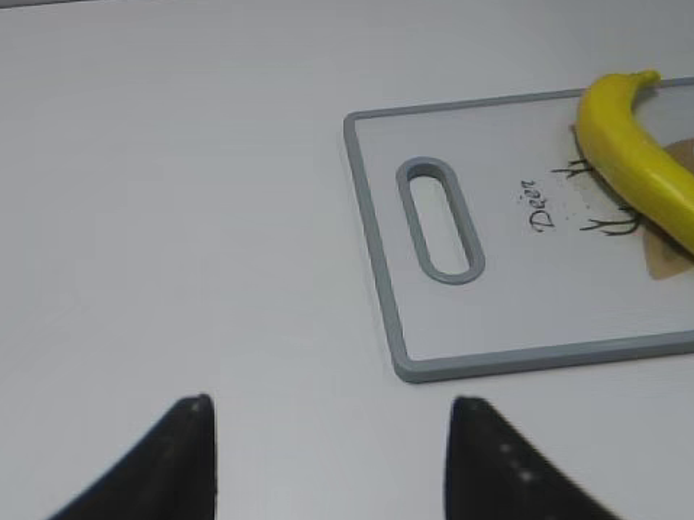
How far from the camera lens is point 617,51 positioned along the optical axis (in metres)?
0.581

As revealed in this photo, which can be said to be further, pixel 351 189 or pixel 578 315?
pixel 351 189

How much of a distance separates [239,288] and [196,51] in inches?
10.21

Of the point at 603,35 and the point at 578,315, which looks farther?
the point at 603,35

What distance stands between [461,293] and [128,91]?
311 millimetres

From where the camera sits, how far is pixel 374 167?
1.585 ft

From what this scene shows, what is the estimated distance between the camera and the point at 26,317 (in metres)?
0.409

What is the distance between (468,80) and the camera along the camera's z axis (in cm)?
55.6

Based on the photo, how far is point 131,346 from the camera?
0.395 m

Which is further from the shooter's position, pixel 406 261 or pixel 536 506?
pixel 406 261

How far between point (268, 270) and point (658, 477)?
0.232 meters

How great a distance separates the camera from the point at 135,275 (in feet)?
1.403

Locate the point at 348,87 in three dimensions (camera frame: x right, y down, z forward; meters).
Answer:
(0.001, -0.133, 0.550)

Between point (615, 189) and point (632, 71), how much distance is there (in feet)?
0.549

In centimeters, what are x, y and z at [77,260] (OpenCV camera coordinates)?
(-16.7, 0.0, 43.6)

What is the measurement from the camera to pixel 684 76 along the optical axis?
56.0 centimetres

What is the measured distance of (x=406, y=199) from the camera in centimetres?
46.2

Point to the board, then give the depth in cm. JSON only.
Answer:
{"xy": [429, 355], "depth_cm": 38.7}
